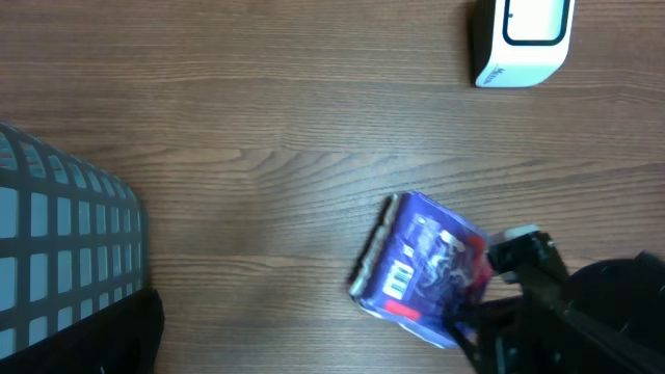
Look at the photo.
Tell me whether the grey basket located at (73,212) sits left of the fingers.
yes
I need to center on the purple packet located at (426,271). Shift left or right?
right
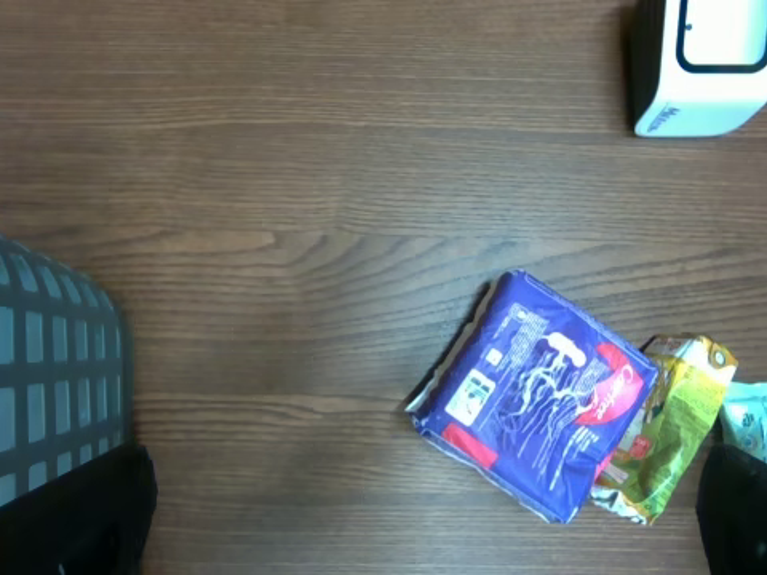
Tell me whether the grey basket located at (16,334) sits left of the fingers.
yes
I need to center on the yellow-green packet located at (697,364). Shift left or right?
right
